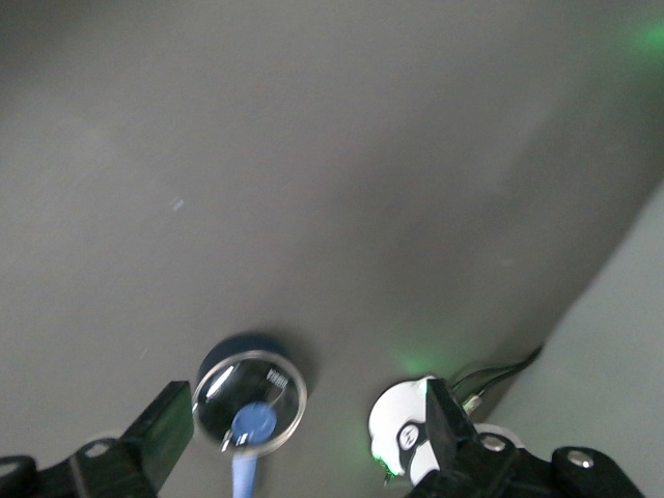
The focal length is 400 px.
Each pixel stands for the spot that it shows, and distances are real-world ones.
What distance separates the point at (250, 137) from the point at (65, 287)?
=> about 34.7 centimetres
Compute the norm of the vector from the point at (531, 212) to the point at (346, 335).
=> about 44.0 centimetres
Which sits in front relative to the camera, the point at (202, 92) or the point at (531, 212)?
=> the point at (202, 92)
